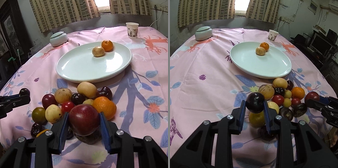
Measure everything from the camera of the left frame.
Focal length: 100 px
distance camera to the red plum at pixel <84, 120> (inches): 3.9
farther from lens, the spot at pixel <98, 56> or the spot at pixel <124, 18>: spot at pixel <124, 18>
the spot at pixel <95, 58> vs the spot at pixel <31, 135> nearer: spot at pixel <31, 135>
the spot at pixel <31, 26> depth (inches): 51.4
the spot at pixel <152, 89> depth from viewpoint (inches): 7.3
the spot at pixel <65, 23> camera range (inches): 44.7
